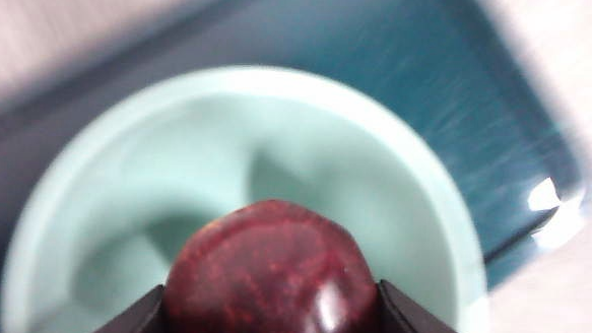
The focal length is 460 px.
How far is the dark maroon plum seen at (274,314) from the end effector fingertips?
A: 20 millimeters B: 37 millimeters
=> A: 20 millimeters
